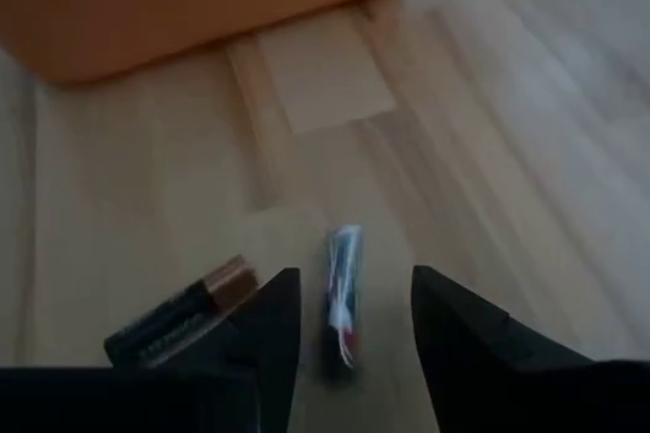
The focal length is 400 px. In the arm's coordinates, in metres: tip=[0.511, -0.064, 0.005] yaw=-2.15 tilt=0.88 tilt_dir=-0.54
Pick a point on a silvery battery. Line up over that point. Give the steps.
Silvery battery: at (341, 296)
Spot straight below the gripper: (345, 288)
Error right in the picture ≈ -0.001 m
Error up in the picture ≈ -0.002 m
Picture right, in the arm's axes = (cos(yaw), sin(yaw)) = (cos(-2.15), sin(-2.15)) = (-0.547, -0.837)
Picture up, in the arm's axes = (-sin(yaw), cos(yaw)) = (0.837, -0.547)
Move = error right × picture right + error up × picture up = -0.001 × (-0.547, -0.837) + (-0.002) × (0.837, -0.547) = (-0.001, 0.002) m
Target = tip + move = (0.511, -0.064) + (-0.001, 0.002) = (0.510, -0.062) m
Length of the move = √((-0.001)² + 0.002²) = 0.002 m
Lined up before moving (within 0.02 m)? 0.002 < 0.02, so yes
